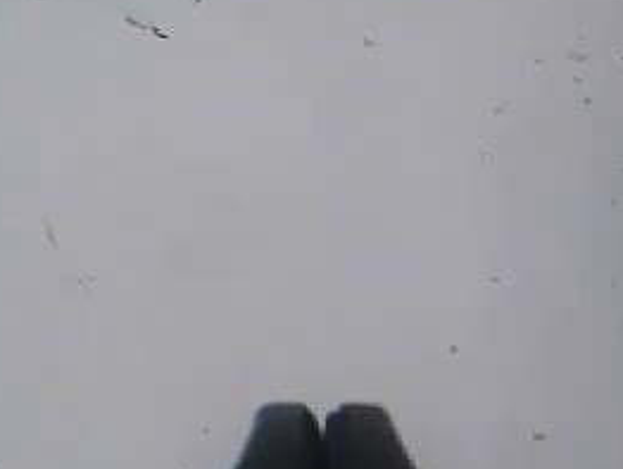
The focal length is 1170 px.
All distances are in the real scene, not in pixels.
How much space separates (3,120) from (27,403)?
0.08 meters

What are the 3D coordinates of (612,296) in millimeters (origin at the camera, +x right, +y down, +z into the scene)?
(66, 13, 259)

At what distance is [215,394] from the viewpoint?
0.809 ft

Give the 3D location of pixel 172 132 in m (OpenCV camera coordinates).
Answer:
(-0.035, -0.025, 0.288)

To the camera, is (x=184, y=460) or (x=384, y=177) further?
(x=384, y=177)

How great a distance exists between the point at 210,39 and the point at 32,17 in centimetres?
5.0

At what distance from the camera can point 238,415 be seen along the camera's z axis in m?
0.24

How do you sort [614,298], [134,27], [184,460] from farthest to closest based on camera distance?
[134,27] → [614,298] → [184,460]

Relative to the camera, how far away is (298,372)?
0.25m

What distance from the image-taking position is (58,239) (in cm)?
27.0

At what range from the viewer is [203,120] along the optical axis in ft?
0.95

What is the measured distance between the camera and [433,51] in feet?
0.99

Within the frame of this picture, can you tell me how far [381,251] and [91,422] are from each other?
7.4 centimetres

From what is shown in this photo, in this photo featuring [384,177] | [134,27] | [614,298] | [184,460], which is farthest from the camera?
[134,27]

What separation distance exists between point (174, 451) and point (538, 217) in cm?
9.9

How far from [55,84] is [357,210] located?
8.7cm

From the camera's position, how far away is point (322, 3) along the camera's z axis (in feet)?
1.03

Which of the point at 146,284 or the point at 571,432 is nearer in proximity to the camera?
the point at 571,432

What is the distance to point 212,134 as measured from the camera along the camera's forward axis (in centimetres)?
28.8

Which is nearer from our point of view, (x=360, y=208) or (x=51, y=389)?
(x=51, y=389)

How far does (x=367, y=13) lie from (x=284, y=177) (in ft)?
0.20

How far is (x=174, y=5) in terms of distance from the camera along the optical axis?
31.5 cm

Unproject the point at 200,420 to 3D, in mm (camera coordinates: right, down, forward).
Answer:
(-23, 38, 243)
